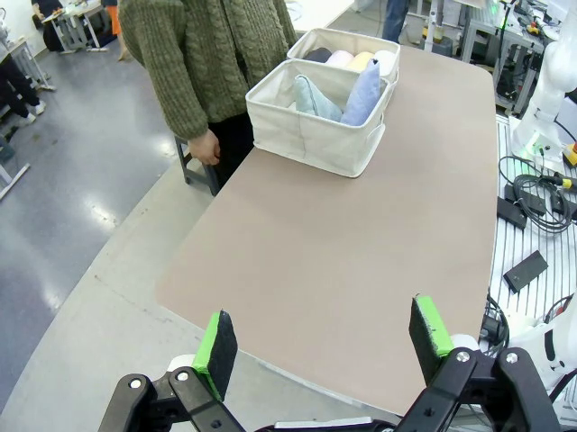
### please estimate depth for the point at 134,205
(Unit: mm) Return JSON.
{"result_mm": 1897}

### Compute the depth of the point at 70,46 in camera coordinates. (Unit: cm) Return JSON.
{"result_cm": 382.0}

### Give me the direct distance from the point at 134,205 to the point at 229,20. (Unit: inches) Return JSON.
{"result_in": 58.5}

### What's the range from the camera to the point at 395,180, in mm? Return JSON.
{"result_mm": 698}

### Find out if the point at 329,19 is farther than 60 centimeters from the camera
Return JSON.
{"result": true}

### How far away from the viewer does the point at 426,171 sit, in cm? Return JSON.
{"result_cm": 70.8}

